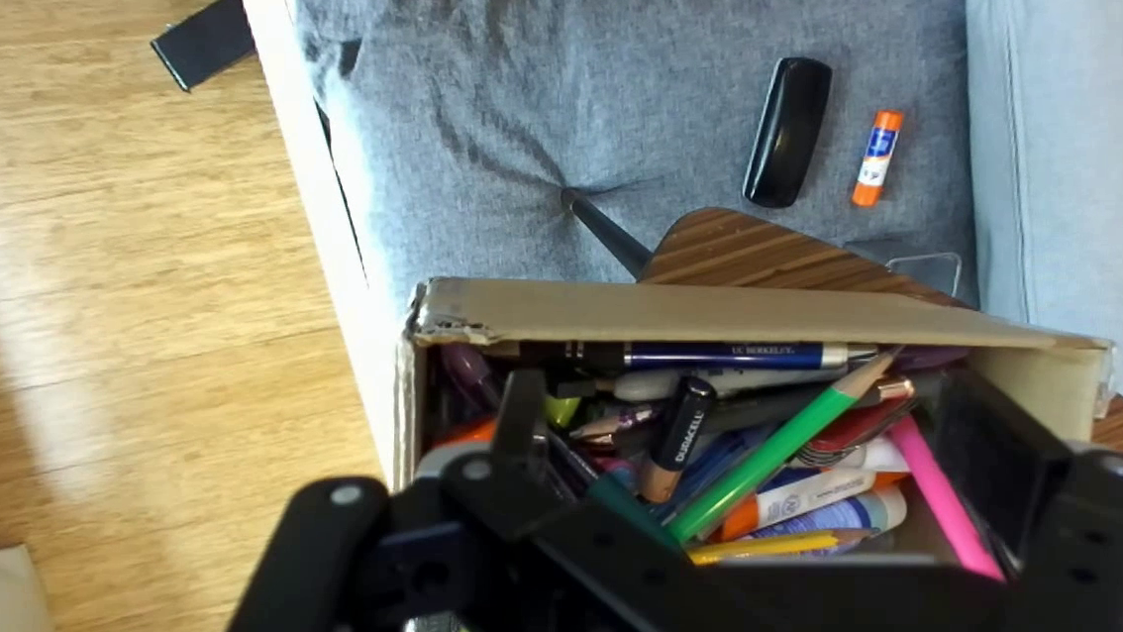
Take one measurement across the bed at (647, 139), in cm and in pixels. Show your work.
Real size ≈ 71.0 cm
Endpoints: (333, 139), (967, 139)
Apparent size = 967 − 333 = 634 px
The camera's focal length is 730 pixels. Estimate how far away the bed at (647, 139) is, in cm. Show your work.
Depth = focal length × real size ÷ apparent size = 730 × 71.0 ÷ 634 = 81.8 cm
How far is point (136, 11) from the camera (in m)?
1.04
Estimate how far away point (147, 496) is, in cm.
116.9
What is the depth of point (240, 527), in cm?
120.8
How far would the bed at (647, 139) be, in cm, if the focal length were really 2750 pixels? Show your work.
Depth = focal length × real size ÷ apparent size = 2750 × 71.0 ÷ 634 = 308.0 cm
